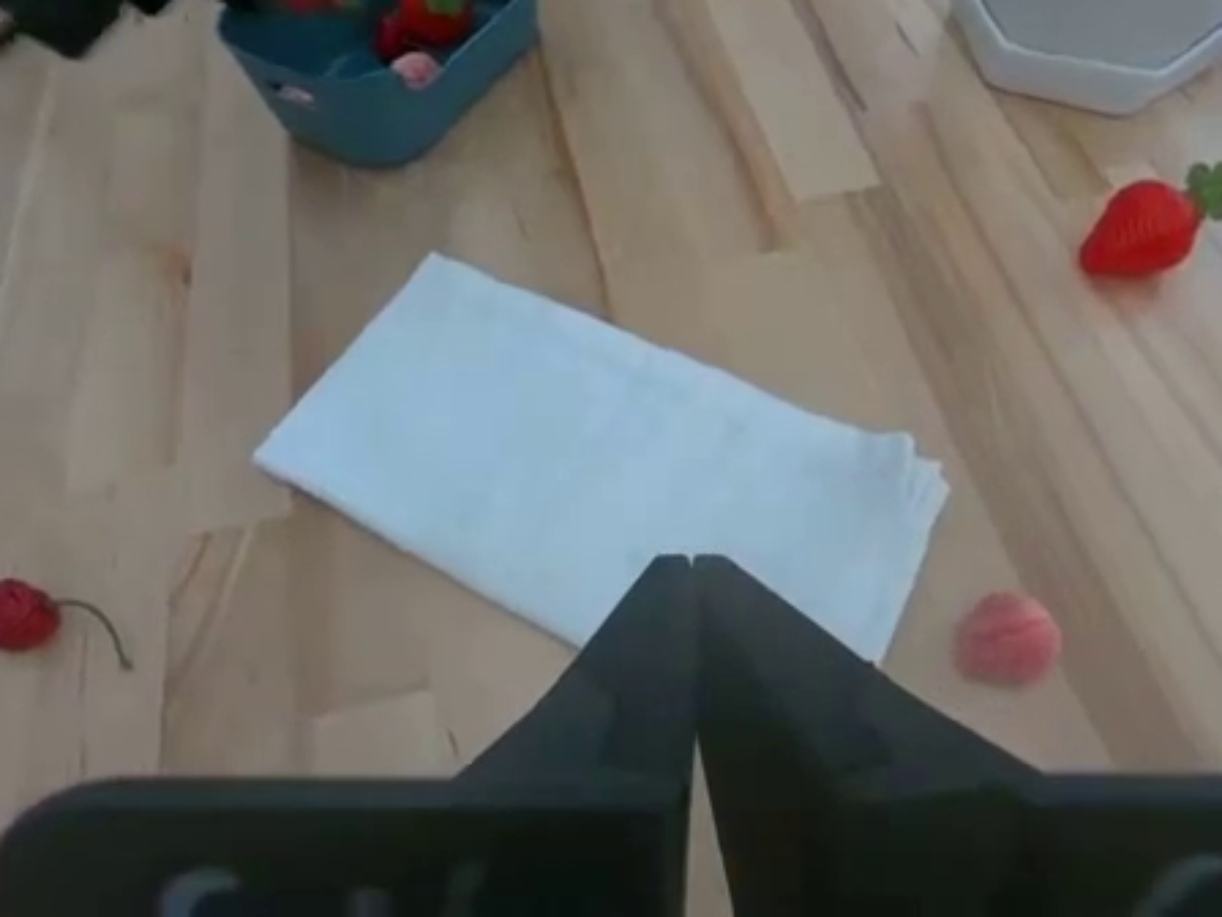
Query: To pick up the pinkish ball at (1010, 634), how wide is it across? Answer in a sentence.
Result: That'd be about 3.0 cm.
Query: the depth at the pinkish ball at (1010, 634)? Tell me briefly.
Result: Somewhere near 27.2 cm.
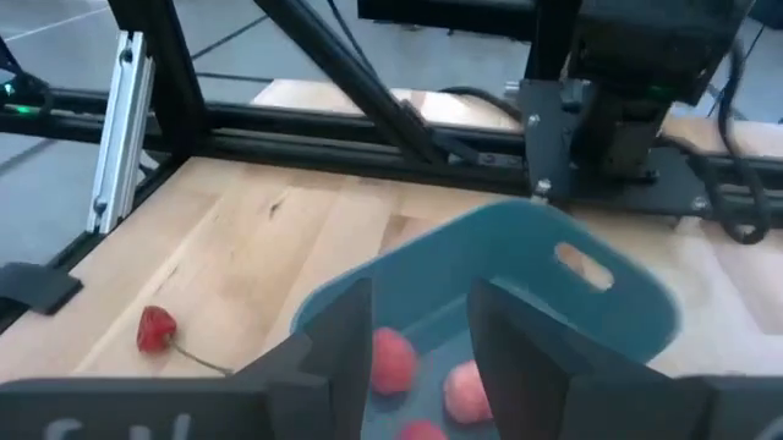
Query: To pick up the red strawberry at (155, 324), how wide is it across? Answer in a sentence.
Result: That'd be about 1.9 cm.
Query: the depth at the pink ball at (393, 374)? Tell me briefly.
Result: Somewhere near 19.1 cm.
